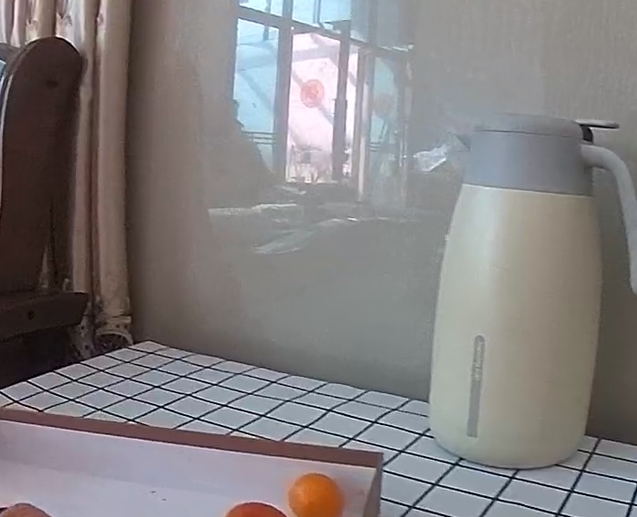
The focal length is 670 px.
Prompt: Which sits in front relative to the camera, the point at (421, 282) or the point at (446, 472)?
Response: the point at (446, 472)

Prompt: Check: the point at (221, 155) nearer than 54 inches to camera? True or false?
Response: true

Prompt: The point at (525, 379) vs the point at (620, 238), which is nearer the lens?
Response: the point at (525, 379)

